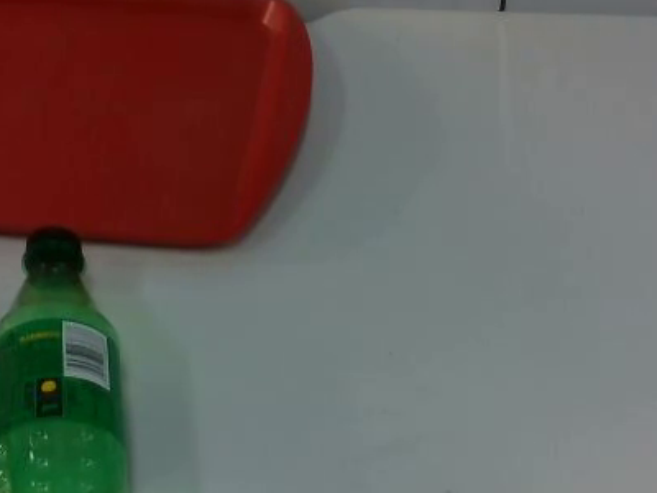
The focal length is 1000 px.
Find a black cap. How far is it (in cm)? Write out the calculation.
Pixel: (51, 245)
Edge pixels: (27, 249), (81, 250)
Size in pixels = sqrt((81 - 27)^2 + (250 - 249)^2) = 54 px
Physical size ≈ 2.8 cm
Distance = focal length * physical size / size in pixels = 1000 * 2.8 / 54 = 51.9 cm
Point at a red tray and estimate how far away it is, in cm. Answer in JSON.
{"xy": [122, 114], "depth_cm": 65.3}
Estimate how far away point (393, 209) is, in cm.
59.5
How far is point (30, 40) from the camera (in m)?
0.711
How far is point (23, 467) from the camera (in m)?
0.409
